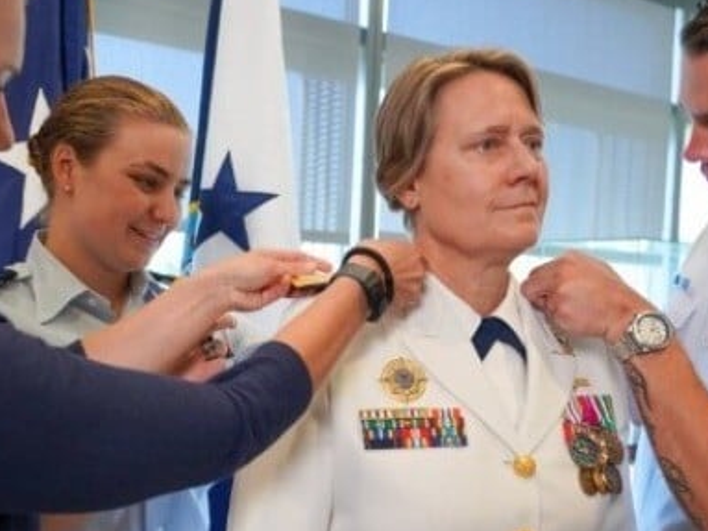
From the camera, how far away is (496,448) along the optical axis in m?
1.18

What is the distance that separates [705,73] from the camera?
1.33 m

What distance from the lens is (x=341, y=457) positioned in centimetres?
113

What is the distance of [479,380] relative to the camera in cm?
123

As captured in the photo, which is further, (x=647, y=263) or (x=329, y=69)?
(x=647, y=263)

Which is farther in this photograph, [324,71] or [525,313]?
[324,71]

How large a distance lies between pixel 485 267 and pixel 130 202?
0.65 metres

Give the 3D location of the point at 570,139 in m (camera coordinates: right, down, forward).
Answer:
(1.05, -0.61, 4.11)

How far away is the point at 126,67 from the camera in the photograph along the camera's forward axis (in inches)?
109

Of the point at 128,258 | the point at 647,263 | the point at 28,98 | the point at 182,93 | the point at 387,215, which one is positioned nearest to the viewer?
the point at 128,258

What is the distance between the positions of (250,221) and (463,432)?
1.20 m

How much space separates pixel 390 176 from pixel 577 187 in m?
2.97

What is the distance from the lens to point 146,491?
717 mm

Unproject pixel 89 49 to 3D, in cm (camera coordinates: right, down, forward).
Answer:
(-68, -56, 222)

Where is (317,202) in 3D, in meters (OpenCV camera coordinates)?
(-0.14, -0.24, 3.25)

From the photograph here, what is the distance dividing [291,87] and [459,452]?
2.27m

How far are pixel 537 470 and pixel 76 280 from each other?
0.86 meters

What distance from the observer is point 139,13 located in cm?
281

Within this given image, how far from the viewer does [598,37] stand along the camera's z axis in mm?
4222

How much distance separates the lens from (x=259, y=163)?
7.45 ft

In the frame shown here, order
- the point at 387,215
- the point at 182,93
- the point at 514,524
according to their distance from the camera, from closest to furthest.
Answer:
the point at 514,524 < the point at 182,93 < the point at 387,215

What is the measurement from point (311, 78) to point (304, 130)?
0.22 metres

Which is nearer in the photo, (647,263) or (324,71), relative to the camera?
(324,71)
